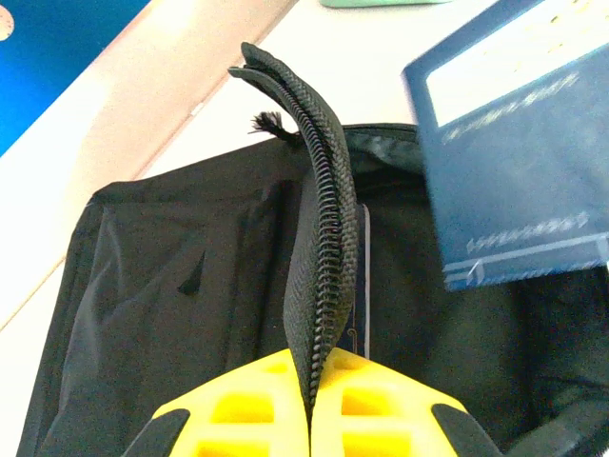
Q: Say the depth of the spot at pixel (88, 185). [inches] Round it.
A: 21 in.
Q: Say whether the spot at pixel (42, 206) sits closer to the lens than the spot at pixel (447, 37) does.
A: No.
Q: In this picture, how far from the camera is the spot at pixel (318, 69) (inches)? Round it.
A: 19 in.
